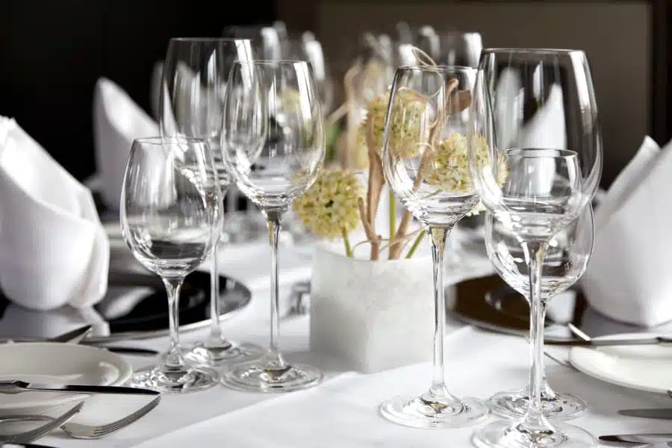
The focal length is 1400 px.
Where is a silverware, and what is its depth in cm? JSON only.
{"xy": [108, 426], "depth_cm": 83.7}
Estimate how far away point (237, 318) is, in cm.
108.9
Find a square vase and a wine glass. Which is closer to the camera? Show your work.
Square vase: at (371, 310), depth ≈ 96.6 cm
Wine glass: at (434, 206), depth ≈ 87.3 cm
Depths: 87.3 < 96.6
Closer: wine glass
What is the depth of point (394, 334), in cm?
97.0
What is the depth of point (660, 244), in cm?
102.8
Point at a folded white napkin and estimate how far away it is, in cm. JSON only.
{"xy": [116, 136], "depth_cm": 155.6}
